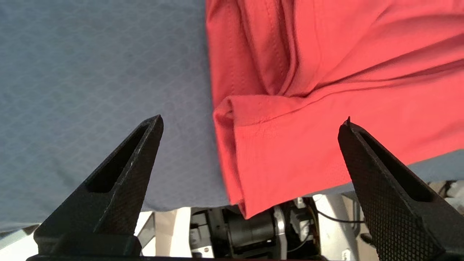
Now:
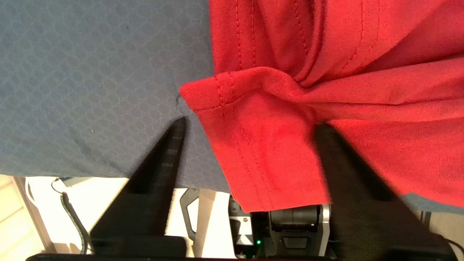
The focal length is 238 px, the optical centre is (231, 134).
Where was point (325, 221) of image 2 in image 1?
[281, 232]
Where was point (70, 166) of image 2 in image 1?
[37, 207]
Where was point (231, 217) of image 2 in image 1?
[192, 250]
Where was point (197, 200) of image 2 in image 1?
[153, 239]
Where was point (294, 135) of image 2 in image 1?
[278, 133]
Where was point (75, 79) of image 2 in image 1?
[68, 106]
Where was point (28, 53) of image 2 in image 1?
[12, 83]
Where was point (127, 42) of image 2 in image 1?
[128, 69]
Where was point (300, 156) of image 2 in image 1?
[283, 151]
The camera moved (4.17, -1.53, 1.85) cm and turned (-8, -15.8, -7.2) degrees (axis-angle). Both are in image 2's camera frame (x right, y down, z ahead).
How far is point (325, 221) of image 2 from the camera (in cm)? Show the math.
In image 1: (281, 232)
Lens distortion: small
With the camera's turn undone = (281, 232) rotated by (8, 15.8, 7.2) degrees = (339, 212)
Shift in x = 339 - 325 = 14 px
Pixels from centre = 339 - 231 = 108 px
Depth = (focal length * move right - pixels from centre * move ahead) / shift = (238 * 4.17 - 108 * 1.85) / 14 = (992.46 - 199.8) / 14 = 792.66 / 14 = 56.6 cm
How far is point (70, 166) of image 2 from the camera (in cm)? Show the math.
In image 1: (37, 207)
Lens distortion: small
With the camera's turn undone = (37, 207) rotated by (8, 15.8, 7.2) degrees = (127, 147)
Shift in x = 127 - 70 = 57 px
Pixels from centre = 127 - 231 = -104 px
Depth = (focal length * move right - pixels from centre * move ahead) / shift = (238 * 4.17 - (-104) * 1.85) / 57 = (992.46 - (-192.4)) / 57 = 1184.86 / 57 = 20.8 cm
